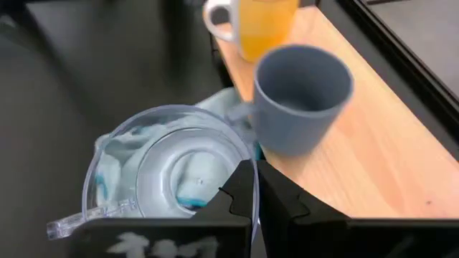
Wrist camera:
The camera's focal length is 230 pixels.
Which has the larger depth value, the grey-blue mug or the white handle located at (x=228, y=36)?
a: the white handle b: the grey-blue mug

a

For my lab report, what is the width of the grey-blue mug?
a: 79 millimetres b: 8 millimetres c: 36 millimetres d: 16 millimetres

a

